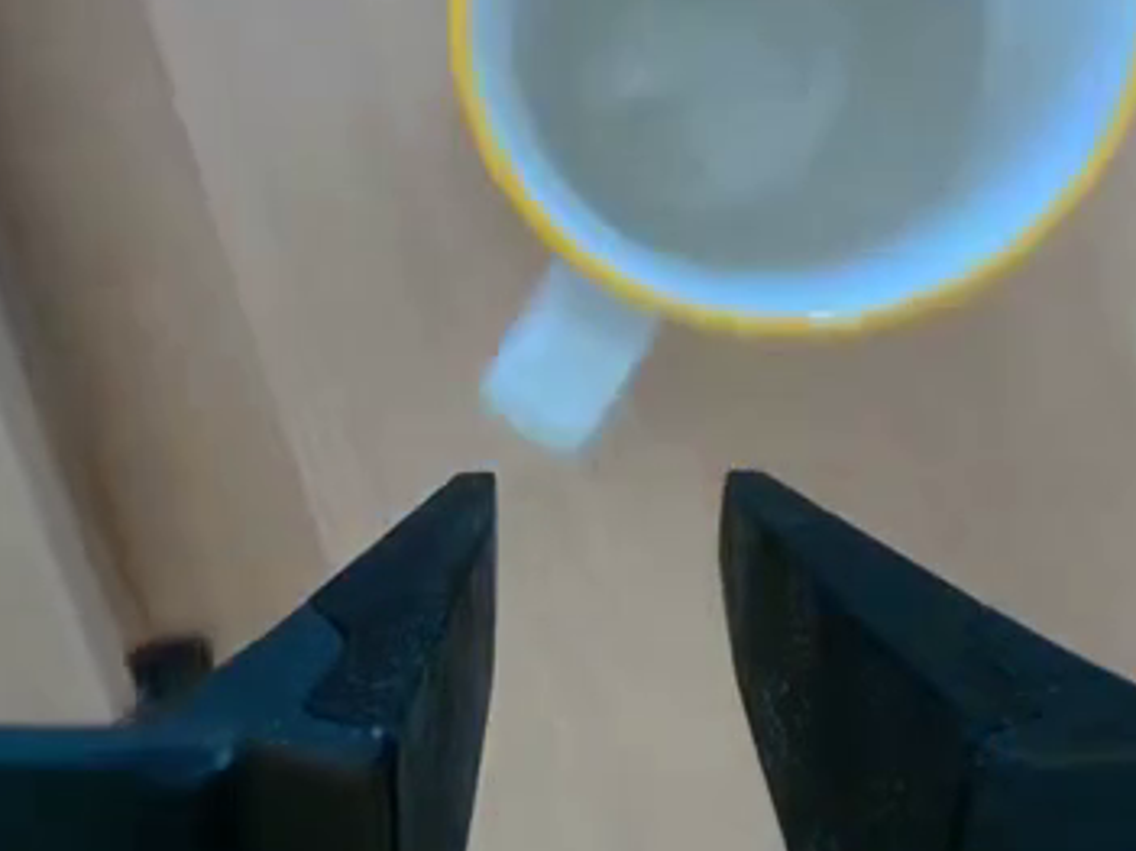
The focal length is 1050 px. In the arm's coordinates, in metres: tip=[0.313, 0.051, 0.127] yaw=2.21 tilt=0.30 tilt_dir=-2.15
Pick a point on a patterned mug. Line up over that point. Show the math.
Patterned mug: at (813, 24)
Where the gripper would land: (615, 372)
Gap right in the picture ≈ 0.042 m
Gap up in the picture ≈ 0.076 m
Picture right, in the arm's axes = (cos(yaw), sin(yaw)) = (cos(2.21), sin(2.21)) = (-0.597, 0.803)
Picture up, in the arm's axes = (-sin(yaw), cos(yaw)) = (-0.803, -0.597)
Move = gap right · picture right + gap up · picture up = 0.042 · (-0.597, 0.803) + 0.076 · (-0.803, -0.597) = (-0.086, -0.012) m
Goal = tip + move = (0.313, 0.051) + (-0.086, -0.012) = (0.227, 0.039) m
Length of the move = √((-0.086)² + (-0.012)²) = 0.087 m
Already lined up (within 0.02 m)? 0.087 ≥ 0.02, so no
